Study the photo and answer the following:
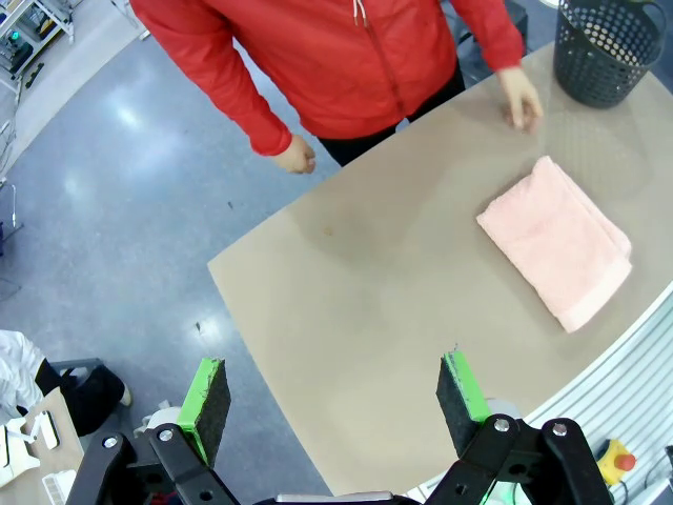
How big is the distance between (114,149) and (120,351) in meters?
1.350

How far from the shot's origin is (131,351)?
181.0 centimetres

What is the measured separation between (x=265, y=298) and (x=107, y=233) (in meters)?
1.814

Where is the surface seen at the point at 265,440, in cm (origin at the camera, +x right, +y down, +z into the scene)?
(-31.7, 81.9, 156.8)

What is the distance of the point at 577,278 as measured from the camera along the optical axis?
1.913 feet

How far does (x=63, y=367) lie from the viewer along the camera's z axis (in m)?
1.532

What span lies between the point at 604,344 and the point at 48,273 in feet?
9.576

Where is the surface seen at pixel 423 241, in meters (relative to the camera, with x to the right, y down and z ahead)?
(0.163, -0.032, 0.700)

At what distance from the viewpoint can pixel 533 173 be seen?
625 millimetres

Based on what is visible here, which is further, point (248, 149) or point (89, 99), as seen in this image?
point (89, 99)

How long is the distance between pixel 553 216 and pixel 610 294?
17.9 cm

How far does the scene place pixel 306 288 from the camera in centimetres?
73.0

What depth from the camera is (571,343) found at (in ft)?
1.931

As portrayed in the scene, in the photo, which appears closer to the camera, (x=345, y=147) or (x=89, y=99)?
(x=345, y=147)

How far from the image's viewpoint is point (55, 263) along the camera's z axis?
2114mm

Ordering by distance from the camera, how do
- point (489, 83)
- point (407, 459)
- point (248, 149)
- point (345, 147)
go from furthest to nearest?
1. point (248, 149)
2. point (345, 147)
3. point (489, 83)
4. point (407, 459)

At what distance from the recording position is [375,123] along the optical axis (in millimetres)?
806

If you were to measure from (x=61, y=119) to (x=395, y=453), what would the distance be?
3.525m

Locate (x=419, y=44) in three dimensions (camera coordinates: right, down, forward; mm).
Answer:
(150, -385, 602)

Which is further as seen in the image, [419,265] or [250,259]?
[250,259]

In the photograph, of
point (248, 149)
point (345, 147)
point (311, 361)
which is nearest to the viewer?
point (311, 361)

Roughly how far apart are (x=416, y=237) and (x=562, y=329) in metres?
0.326

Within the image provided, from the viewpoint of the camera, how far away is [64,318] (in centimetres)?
198.3
